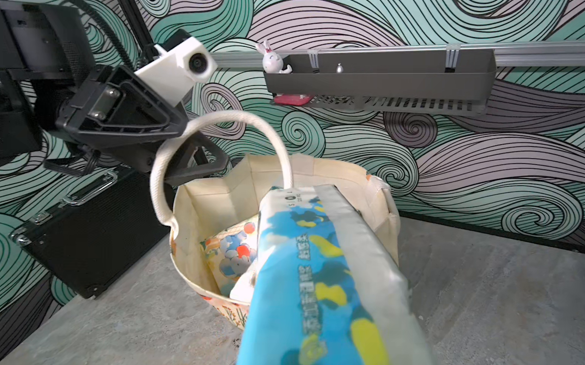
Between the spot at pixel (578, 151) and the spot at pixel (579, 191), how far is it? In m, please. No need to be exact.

Roughly 0.09 meters.

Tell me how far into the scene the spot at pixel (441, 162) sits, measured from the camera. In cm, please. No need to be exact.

Depth: 58 centimeters.

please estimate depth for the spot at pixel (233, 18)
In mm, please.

About 664 millimeters.

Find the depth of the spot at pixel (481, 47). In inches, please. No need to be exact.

Estimated at 16 inches.

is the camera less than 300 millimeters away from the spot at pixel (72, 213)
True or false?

False

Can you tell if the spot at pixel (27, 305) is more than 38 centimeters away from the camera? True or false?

True

